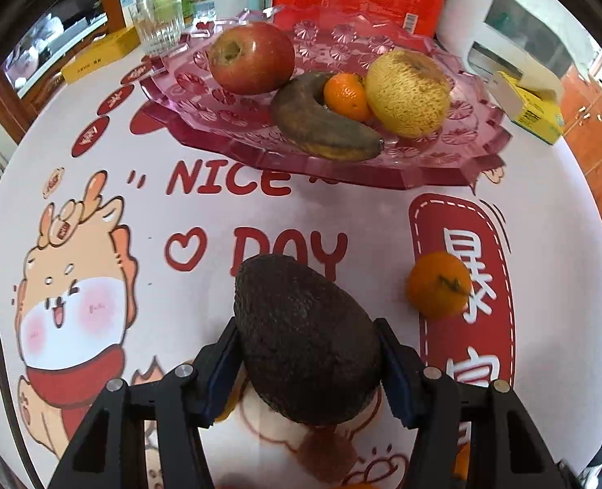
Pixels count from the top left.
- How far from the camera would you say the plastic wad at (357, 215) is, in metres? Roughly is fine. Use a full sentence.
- I'd need a view that shows the plastic wad, and this one doesn't.
- Depth to the spot at pixel (135, 309), please. (Unit: metres) Roughly is fine. Tell me briefly.
- I'd say 0.13m.
- Depth to the dark avocado at (306, 338), please. (Unit: metres) Roughly is fine. Tell me briefly.
- Its depth is about 0.08m.
- pink plate visible?
- yep
- What's the z-distance of the red apple from the camera, in metres? Roughly is fine. Tell me briefly.
- About 0.13m.
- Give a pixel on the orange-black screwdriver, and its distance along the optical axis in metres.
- I can't see the orange-black screwdriver here.
- Report the point-to-point distance between the spot at pixel (440, 164) and the spot at pixel (260, 170). (Unit: metres) Roughly is fine. Tell me briefly.
- roughly 0.12m
- Locate the yellow pomelo-like fruit and estimate the distance from the camera (metres).
- (408, 93), 0.13m
